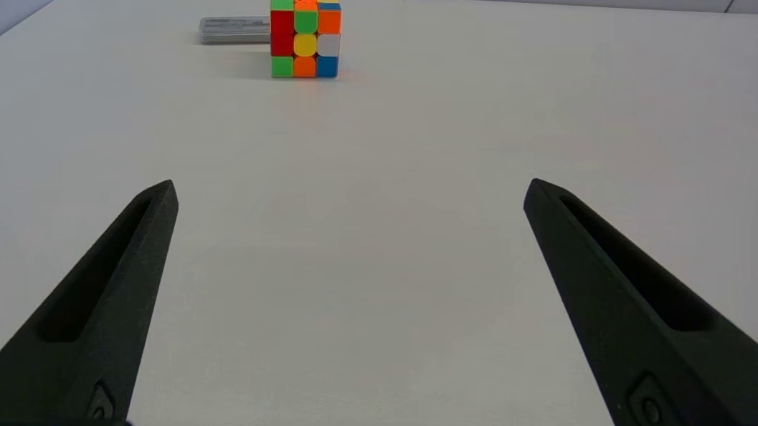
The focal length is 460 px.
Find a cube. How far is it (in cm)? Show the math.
Position in the image: (304, 7)
Opposite edges: (270, 33), (340, 33)
Apparent span = 340 - 270 = 70 px
Physical span ≈ 5.5 cm
Distance from the camera = focal length · physical span / apparent span = 460 · 5.5 / 70 = 36.1 cm
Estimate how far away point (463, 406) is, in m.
0.181
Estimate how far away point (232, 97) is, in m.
0.363
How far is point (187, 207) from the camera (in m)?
0.263
